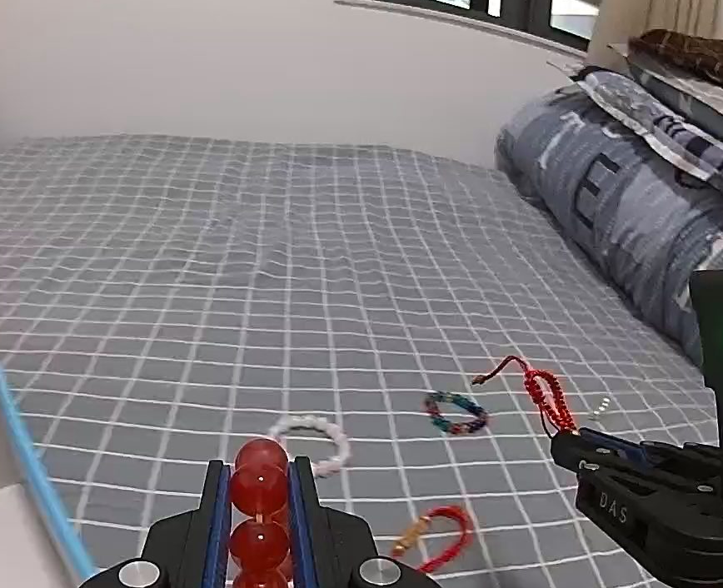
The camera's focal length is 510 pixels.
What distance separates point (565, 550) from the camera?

Maybe 35.6 centimetres.

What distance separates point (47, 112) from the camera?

Maybe 107.0 centimetres.

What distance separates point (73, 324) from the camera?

Maybe 53.0 centimetres.

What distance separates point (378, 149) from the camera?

Maybe 124.6 centimetres.

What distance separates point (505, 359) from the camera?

Maybe 61.5 centimetres.

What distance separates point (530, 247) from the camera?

Maybe 101.2 centimetres.

